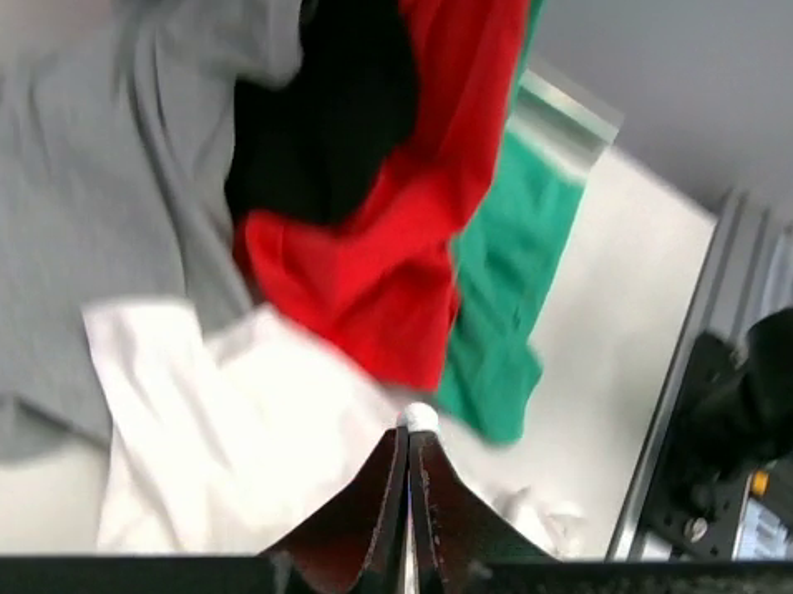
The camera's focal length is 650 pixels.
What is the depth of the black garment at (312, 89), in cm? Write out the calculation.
Actual span: about 10.9 cm
Edges: (237, 86), (419, 94)
Apparent span = sqrt((419 - 237)^2 + (94 - 86)^2) = 182 px
Depth = focal length * actual span / apparent span = 650 * 10.9 / 182 = 38.9 cm
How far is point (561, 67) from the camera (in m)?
0.655
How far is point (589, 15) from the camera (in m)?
0.605
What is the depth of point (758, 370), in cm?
41.4
